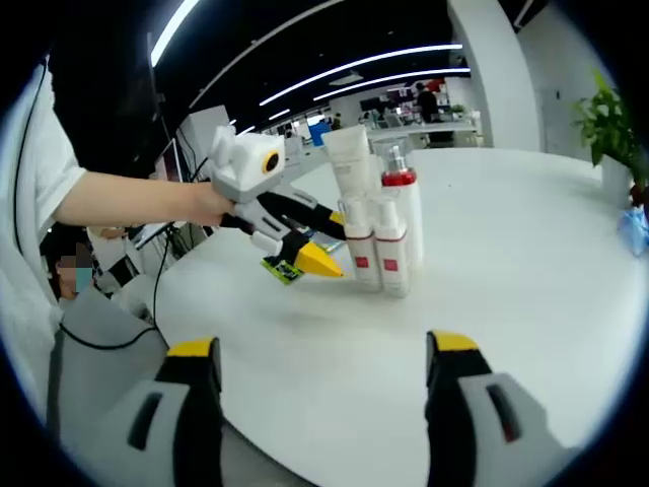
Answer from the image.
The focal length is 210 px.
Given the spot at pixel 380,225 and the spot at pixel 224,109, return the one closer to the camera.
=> spot at pixel 380,225
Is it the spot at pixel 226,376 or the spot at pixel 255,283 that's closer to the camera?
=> spot at pixel 226,376
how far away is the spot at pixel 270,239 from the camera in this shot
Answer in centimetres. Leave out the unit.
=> 20.9
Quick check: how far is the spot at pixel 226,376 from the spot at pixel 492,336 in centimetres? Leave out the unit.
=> 28.6
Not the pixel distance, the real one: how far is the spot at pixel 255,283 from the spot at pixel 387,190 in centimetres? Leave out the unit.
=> 25.9
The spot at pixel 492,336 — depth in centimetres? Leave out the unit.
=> 14.0
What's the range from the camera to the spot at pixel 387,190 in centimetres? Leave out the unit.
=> 21.4
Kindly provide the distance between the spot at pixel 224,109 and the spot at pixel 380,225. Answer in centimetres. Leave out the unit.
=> 545.3
